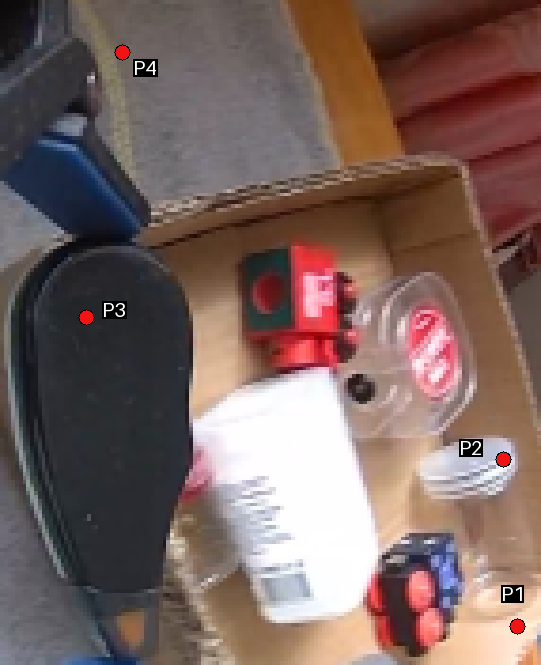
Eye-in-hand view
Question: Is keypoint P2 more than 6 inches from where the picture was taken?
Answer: Yes

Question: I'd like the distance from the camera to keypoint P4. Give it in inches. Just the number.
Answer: 12.6

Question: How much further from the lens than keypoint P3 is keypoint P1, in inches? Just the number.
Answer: 9.3

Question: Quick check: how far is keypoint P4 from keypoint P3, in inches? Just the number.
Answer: 8.7

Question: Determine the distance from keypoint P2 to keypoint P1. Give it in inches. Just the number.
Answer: 3.7

